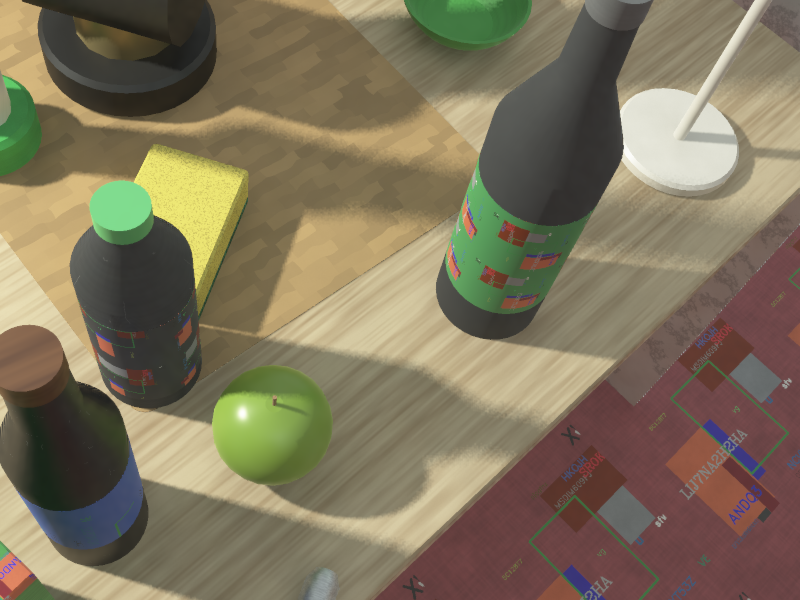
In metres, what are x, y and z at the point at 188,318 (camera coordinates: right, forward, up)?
(-0.122, 0.570, -0.011)

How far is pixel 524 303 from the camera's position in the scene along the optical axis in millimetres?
655

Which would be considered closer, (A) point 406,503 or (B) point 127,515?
(B) point 127,515

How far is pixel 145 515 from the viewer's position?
59.3 cm

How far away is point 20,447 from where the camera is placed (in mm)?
449

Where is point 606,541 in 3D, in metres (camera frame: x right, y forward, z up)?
(0.290, 1.388, -0.339)

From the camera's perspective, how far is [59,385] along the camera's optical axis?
1.343 feet

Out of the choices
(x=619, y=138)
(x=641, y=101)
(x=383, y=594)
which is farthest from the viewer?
(x=383, y=594)

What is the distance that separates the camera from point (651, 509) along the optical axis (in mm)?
1420

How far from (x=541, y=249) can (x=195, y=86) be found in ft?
1.041

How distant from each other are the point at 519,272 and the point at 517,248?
0.027 m

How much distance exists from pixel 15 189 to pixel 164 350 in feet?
0.711

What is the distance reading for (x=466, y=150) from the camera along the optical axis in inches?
30.51

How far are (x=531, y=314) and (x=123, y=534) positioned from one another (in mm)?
303

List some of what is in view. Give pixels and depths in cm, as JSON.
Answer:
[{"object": "bottle", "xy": [539, 177], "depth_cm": 53.4}]

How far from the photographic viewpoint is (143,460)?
2.047 feet

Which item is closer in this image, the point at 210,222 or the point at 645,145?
the point at 210,222

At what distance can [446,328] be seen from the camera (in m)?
0.698
